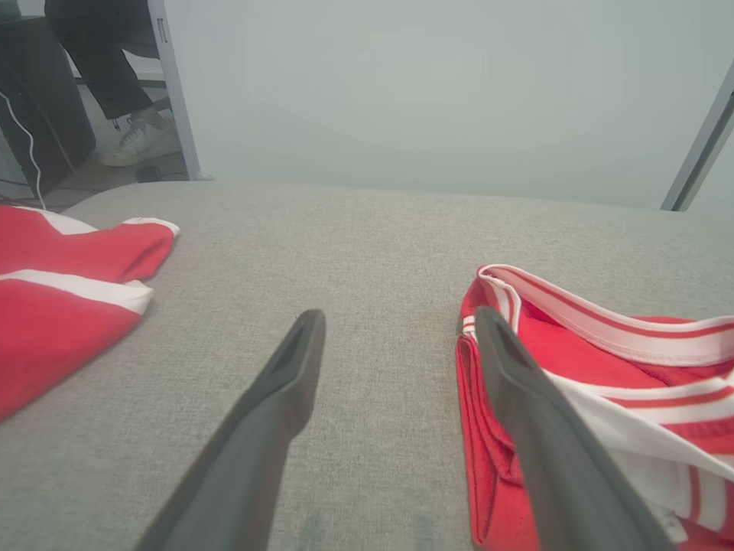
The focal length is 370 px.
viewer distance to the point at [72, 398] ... 8.4 in
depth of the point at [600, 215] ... 16.2 in
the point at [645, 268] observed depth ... 12.1 in
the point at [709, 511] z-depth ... 5.4 in
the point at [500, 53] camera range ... 24.7 in
